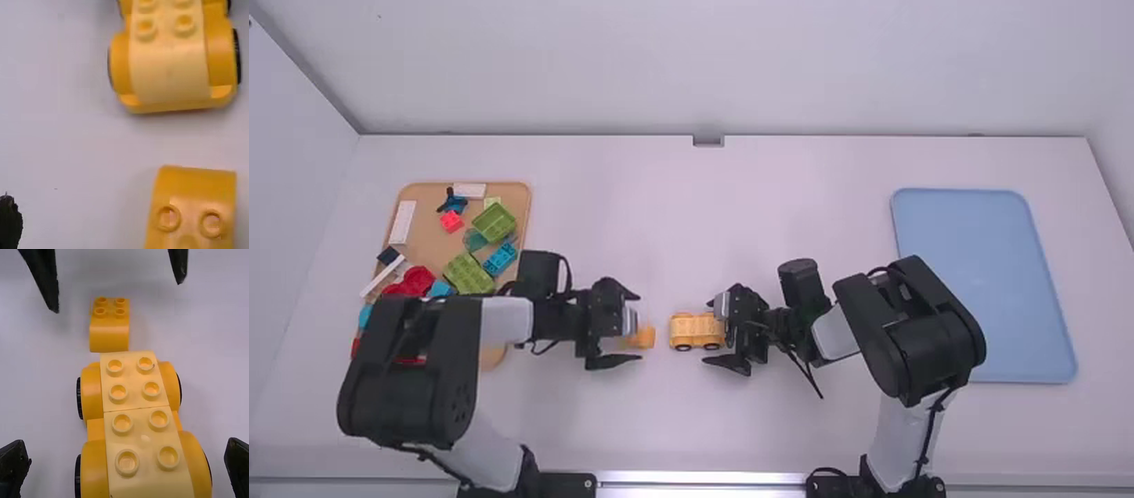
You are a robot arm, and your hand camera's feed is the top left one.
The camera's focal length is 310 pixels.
Along where the gripper points, the separation between its tips and the car at (x=169, y=40) is 53 millimeters.
To be in line with the curved studded brick at (x=187, y=236), the fingertips should slide 8 millimeters to the right.
